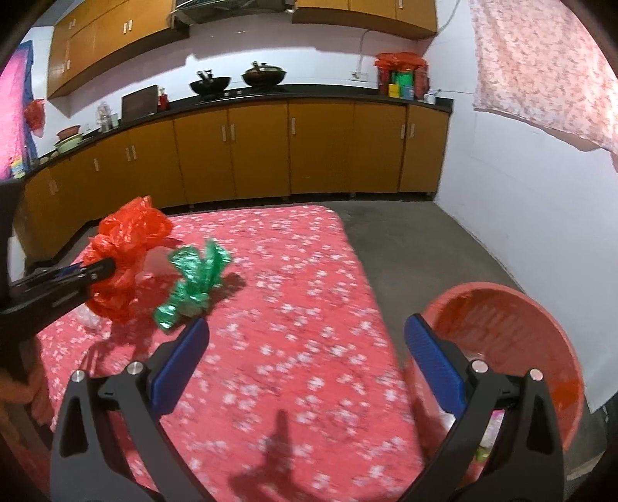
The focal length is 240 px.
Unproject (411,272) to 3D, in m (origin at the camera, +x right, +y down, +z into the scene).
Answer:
(0.491, 0.100, 1.053)

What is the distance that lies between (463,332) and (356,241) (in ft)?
3.239

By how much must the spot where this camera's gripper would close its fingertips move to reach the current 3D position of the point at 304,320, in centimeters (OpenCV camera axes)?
(-0.5, 3.2, 10.2)

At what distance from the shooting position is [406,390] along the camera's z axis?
0.167 meters

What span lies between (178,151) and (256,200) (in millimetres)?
675

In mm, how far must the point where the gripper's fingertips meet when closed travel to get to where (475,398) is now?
96

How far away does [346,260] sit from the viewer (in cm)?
31.1

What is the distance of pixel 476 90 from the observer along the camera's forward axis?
92.8 cm

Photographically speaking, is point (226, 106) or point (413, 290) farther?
point (226, 106)

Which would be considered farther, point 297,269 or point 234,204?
point 234,204

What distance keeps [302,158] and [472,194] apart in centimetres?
115.9

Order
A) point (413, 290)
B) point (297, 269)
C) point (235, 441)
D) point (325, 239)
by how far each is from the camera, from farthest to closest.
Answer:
point (413, 290), point (325, 239), point (297, 269), point (235, 441)

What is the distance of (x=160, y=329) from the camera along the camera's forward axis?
0.211 m

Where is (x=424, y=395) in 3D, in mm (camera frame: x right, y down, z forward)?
(96, 119, 153)

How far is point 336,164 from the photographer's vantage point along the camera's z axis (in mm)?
1505

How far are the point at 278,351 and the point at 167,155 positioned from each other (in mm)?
1627

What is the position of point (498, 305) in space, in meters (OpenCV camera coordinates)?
(0.280, 0.079, 0.260)

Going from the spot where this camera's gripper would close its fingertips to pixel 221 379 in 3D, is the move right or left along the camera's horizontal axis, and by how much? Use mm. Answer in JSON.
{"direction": "left", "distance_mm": 76}

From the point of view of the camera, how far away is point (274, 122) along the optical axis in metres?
1.304

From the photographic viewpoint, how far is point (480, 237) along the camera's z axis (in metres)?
1.224

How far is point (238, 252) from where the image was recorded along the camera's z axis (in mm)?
328

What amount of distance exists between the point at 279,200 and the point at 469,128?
144.1cm

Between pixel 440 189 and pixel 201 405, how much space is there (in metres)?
1.947

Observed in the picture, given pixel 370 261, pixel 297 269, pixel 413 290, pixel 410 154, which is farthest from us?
pixel 410 154

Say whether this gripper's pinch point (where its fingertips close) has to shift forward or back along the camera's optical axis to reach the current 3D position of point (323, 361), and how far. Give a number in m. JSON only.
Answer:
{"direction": "forward", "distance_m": 0.063}

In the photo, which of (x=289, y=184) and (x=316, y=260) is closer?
(x=316, y=260)

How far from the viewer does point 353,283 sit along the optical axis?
27.3cm
